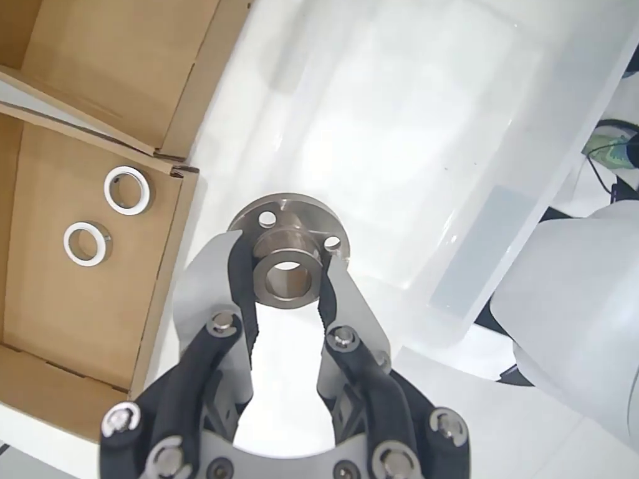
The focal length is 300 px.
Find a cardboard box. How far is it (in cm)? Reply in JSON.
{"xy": [55, 339], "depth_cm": 37.4}
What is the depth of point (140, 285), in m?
0.344
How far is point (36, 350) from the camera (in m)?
0.381
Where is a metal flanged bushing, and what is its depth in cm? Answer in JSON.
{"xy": [290, 232], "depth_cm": 11.8}
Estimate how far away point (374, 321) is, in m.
0.098
